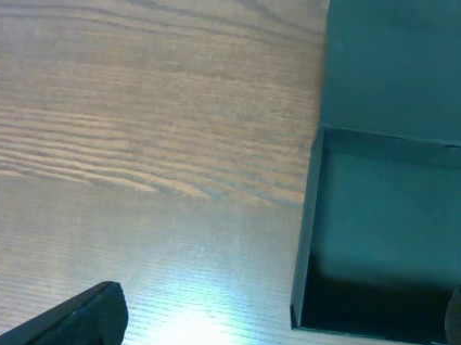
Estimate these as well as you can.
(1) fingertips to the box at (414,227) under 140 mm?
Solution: no
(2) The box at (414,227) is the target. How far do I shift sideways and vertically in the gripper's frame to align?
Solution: right 145 mm, down 148 mm
